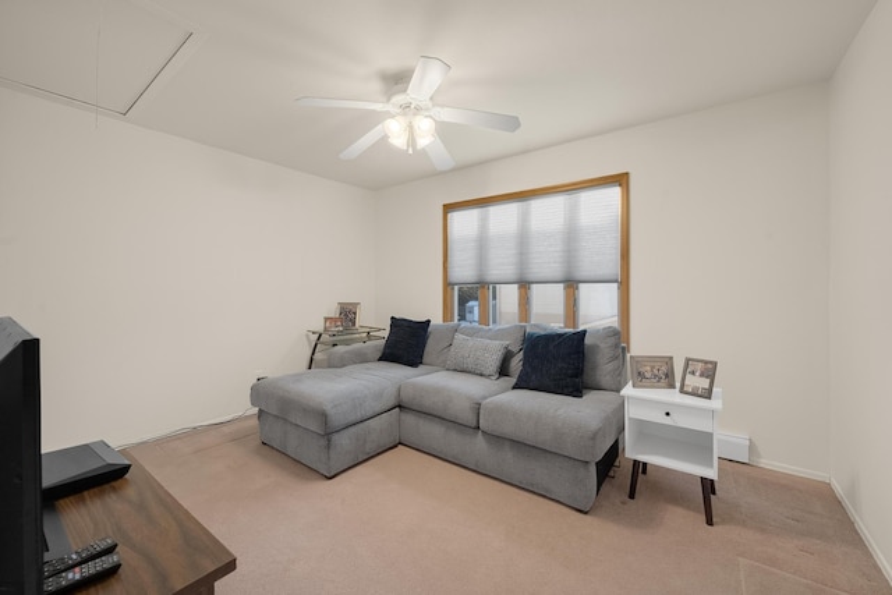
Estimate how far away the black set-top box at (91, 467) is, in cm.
116.7
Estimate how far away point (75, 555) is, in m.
0.798
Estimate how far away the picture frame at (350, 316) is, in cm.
439.1
